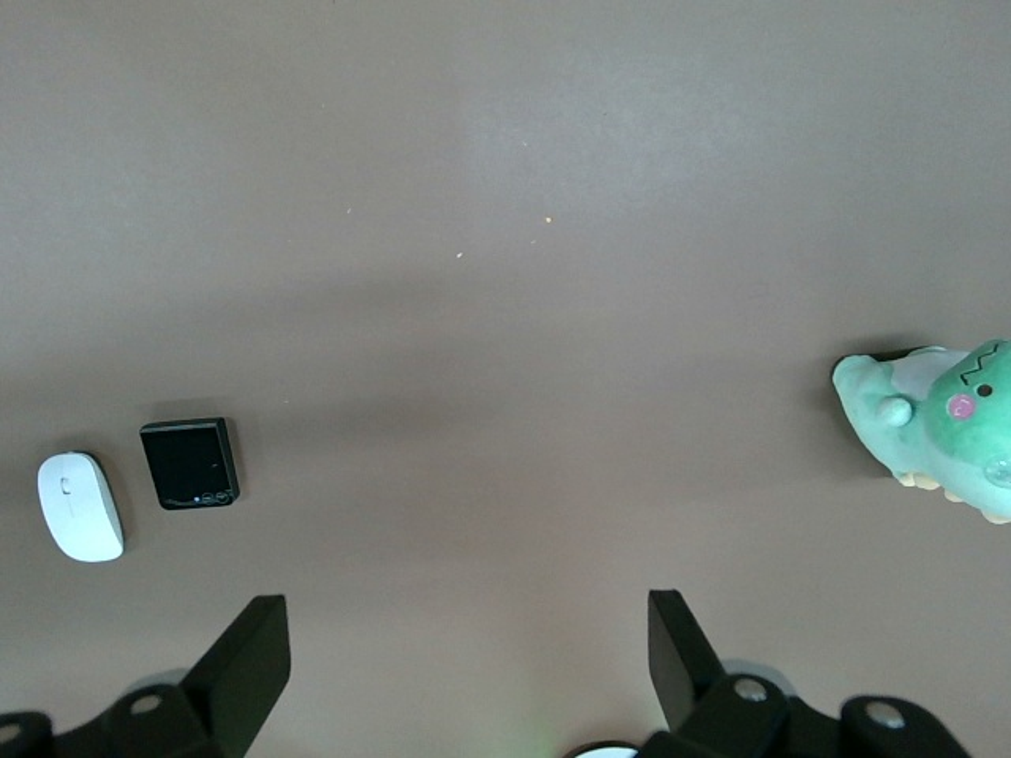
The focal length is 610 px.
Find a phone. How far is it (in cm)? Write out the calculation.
Position in the image: (190, 465)
Edge pixels: (150, 471), (232, 456)
Apparent size = √((232 - 150)² + (471 - 456)²) = 83 px
Actual size ≈ 7.6 cm
Depth = focal length × actual size / apparent size = 610 × 7.6 / 83 = 55.9 cm
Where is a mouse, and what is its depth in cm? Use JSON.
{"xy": [79, 506], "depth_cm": 55.1}
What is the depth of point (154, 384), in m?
0.55
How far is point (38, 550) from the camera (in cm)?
59.0
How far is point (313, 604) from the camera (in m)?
0.61
